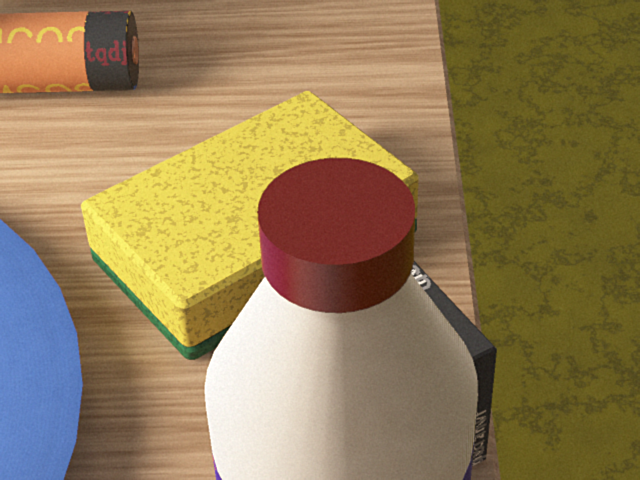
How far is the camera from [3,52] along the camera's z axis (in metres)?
0.529

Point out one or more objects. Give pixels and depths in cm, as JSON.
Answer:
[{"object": "sponge", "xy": [209, 217], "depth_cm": 45.1}]

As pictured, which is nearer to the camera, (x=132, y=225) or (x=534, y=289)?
(x=132, y=225)

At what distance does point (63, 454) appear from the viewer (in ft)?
1.296

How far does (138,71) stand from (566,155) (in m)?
1.276

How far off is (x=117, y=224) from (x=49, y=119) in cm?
10.8

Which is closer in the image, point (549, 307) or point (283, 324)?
point (283, 324)

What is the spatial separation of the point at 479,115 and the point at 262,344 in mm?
1602

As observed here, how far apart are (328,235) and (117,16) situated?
31.8 centimetres

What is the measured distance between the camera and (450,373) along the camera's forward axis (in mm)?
268

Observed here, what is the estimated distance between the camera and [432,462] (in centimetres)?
26.5

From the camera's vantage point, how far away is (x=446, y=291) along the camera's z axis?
0.462 metres

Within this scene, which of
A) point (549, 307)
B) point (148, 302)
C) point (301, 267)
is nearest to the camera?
point (301, 267)

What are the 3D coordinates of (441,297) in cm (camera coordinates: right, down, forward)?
(3.6, 1.7, 38.6)

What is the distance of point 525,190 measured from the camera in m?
1.716

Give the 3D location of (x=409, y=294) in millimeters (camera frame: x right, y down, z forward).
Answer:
(18, 11, 259)

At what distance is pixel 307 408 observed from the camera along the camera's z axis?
0.841ft

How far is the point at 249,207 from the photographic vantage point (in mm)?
454
